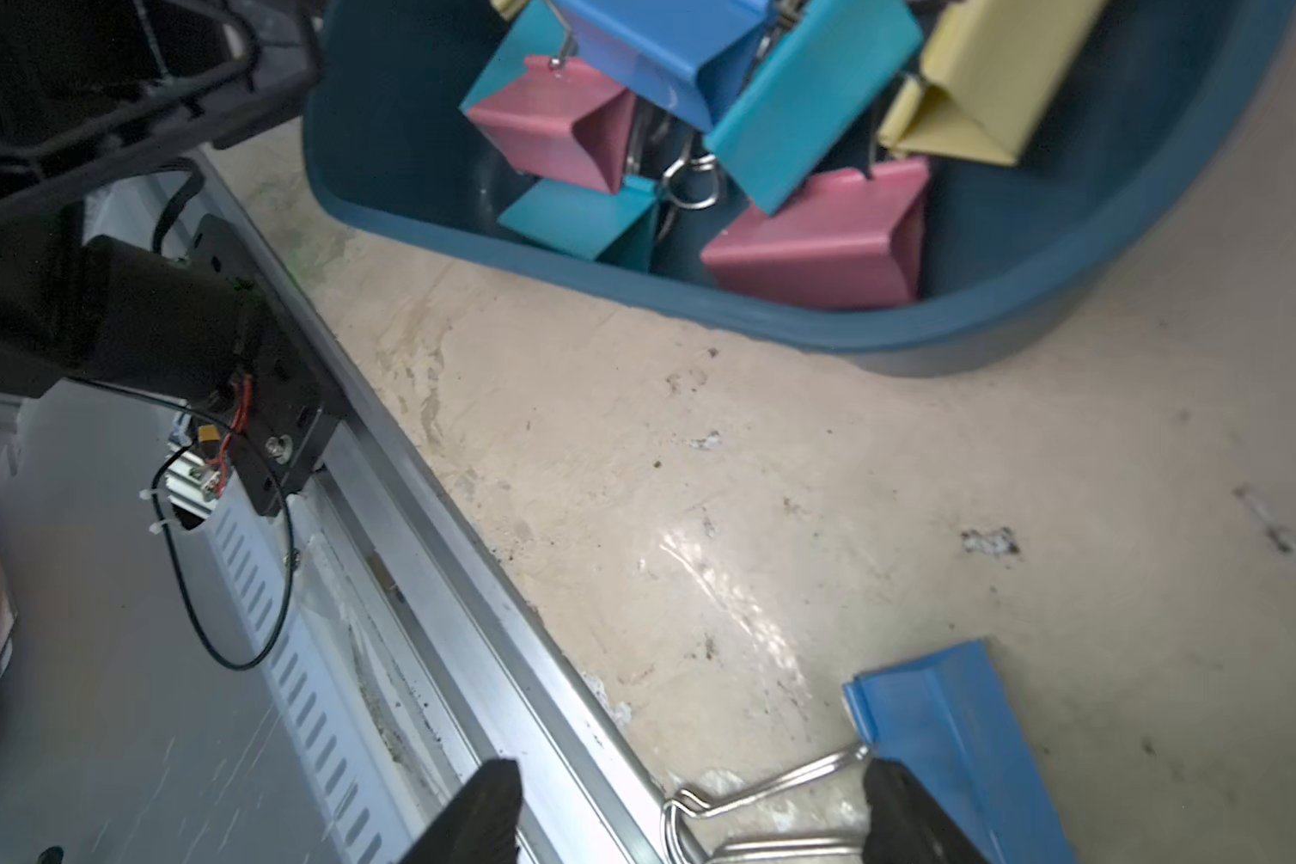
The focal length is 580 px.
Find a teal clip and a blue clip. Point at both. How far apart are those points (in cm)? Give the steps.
Teal clip: pixel (600, 228), depth ≈ 18.0 cm
Blue clip: pixel (823, 74), depth ≈ 13.5 cm
Offset across the image ≈ 6.1 cm
Depth offset = 18.0 − 13.5 = 4.5 cm
Straight-line distance = √(offset across the image² + depth offset²) = √(6.1² + 4.5²) = 7.6 cm
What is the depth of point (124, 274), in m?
0.255
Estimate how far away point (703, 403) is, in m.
0.180
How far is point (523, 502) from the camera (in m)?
0.212
